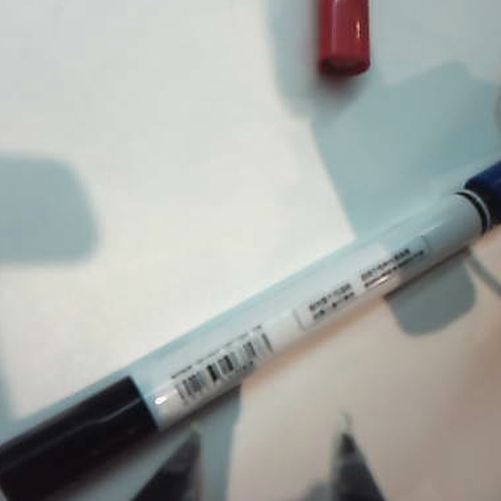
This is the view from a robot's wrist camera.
<question>Am I to the right of the barcode at <235, 360>, meaning I should slide left? (yes/no)</question>
<answer>Yes</answer>
<question>What advance is still needed to bring the fingertips level with the red marker? Reply in plain English.</question>
<answer>Looks like 11.0 centimetres.</answer>
<question>Align with the red marker: left or right? Reply in plain English.</question>
<answer>From what I can see, right.</answer>
<question>How far ahead, along the approach direction, is the barcode at <235, 360> from the gripper fingers? Reply in plain English.</question>
<answer>4.2 centimetres more.</answer>
<question>In the wrist camera, up or down from the end effector centerline, how far is the red marker? Reply in plain English.</question>
<answer>Target offset 5.0 centimetres up.</answer>
